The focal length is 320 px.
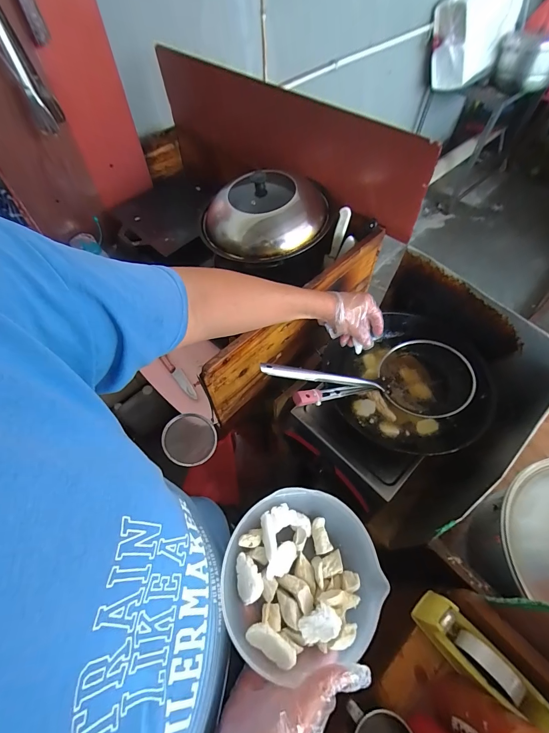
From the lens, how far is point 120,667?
8.74 inches

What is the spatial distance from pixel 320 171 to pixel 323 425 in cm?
79.3

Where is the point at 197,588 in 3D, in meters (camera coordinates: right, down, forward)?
(-0.073, 0.211, 0.302)

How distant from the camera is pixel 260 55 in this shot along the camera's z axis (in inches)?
42.48

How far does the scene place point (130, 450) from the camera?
275mm

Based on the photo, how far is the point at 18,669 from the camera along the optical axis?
0.16m

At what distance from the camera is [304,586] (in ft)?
1.16

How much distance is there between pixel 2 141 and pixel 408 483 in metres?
1.40

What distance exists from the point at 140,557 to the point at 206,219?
2.412ft

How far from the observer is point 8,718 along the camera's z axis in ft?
0.49

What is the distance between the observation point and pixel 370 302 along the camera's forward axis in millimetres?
573

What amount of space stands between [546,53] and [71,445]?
2.61m

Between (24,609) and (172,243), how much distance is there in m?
0.94

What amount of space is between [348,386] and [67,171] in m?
1.06

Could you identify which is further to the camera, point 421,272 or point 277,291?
point 421,272

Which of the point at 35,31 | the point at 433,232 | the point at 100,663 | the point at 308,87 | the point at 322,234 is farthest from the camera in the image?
the point at 433,232

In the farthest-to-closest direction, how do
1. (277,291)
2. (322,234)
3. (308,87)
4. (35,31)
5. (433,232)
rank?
(433,232), (308,87), (35,31), (322,234), (277,291)

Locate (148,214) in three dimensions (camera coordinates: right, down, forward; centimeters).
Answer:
(-39.3, -47.8, 101.9)

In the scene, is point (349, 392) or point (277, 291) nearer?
point (277, 291)

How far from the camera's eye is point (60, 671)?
0.17m

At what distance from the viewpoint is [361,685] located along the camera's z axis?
28.2cm

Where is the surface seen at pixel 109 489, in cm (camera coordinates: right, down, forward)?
(-11.6, 8.7, 22.7)
